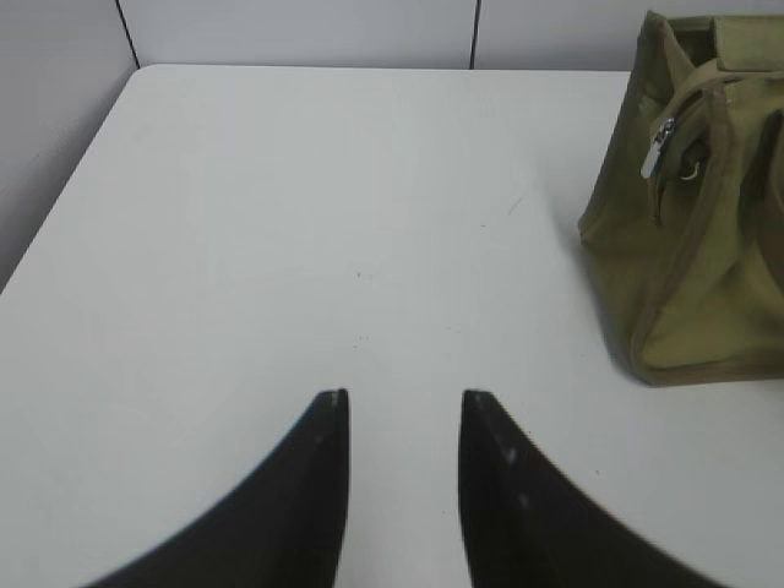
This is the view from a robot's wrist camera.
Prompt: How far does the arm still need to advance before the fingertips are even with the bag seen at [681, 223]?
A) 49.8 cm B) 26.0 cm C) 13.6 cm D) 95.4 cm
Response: B

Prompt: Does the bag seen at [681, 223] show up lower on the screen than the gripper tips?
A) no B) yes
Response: A

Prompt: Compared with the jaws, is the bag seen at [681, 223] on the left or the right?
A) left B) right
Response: B

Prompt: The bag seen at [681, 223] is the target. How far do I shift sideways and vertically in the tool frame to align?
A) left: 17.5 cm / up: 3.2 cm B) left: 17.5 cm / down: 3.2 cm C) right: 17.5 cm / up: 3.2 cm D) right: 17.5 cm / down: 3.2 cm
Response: D

